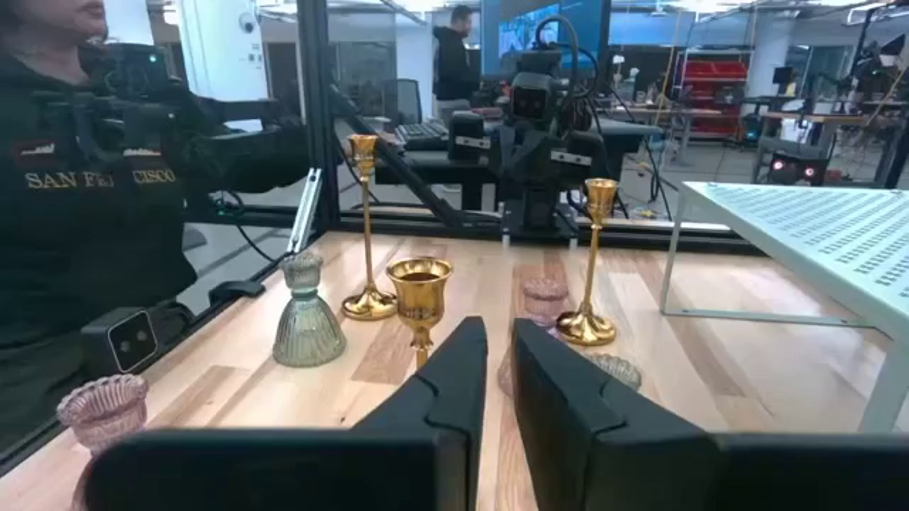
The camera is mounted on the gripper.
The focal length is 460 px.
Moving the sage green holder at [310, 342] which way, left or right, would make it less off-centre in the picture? right
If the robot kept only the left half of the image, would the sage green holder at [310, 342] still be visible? yes
